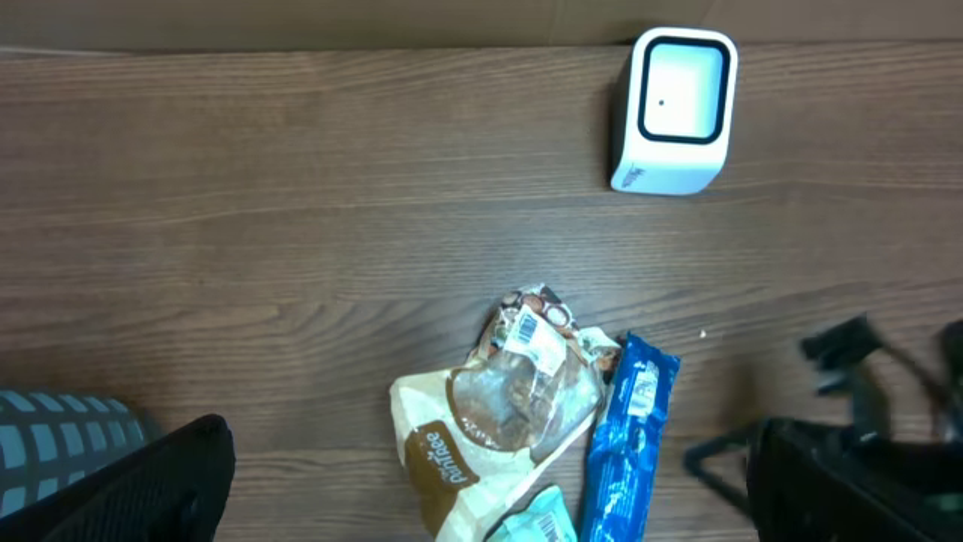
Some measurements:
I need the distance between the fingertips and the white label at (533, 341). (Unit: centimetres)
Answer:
The white label at (533, 341) is located 31.0 centimeters from the end effector's fingertips.
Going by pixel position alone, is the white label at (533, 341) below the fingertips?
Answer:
No.
